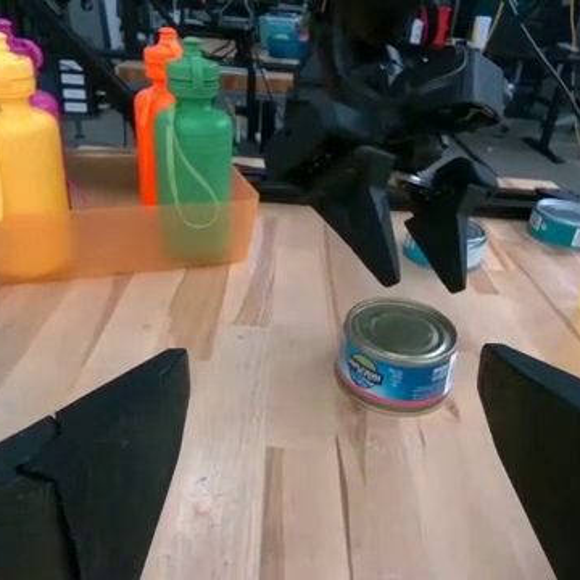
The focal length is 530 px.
Distance and direction, both horizontal and vertical, from the gripper's aim to the lid @ [194, 71]?
Answer: 4.0 inches to the left and 2.8 inches up to line up with the lid @ [194, 71].
Is the tuna can @ [398, 353] positioned less than 5 inches from the arm's fingertips?
Answer: nope
The lid @ [194, 71] — how far ahead of the fingertips along the approach axis?
Answer: Approximately 15.5 inches.
